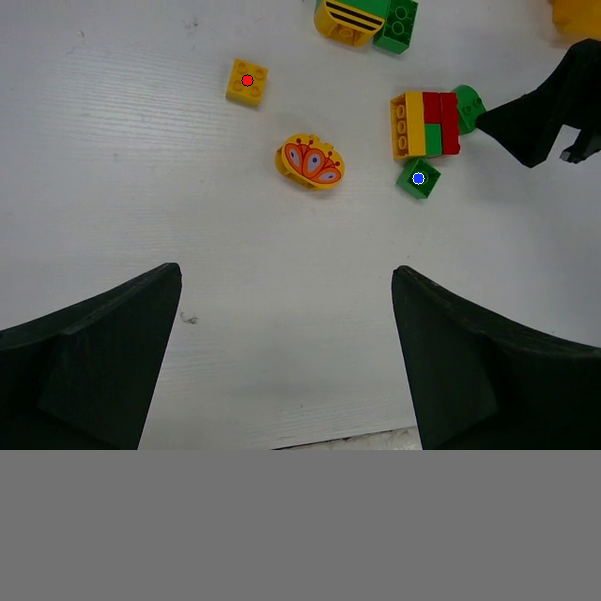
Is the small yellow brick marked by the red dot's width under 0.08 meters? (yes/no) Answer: Yes
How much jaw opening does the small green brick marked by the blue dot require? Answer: About 0.037 meters
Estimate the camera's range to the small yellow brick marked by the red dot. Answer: About 0.328 meters
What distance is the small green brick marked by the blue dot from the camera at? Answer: About 0.386 meters
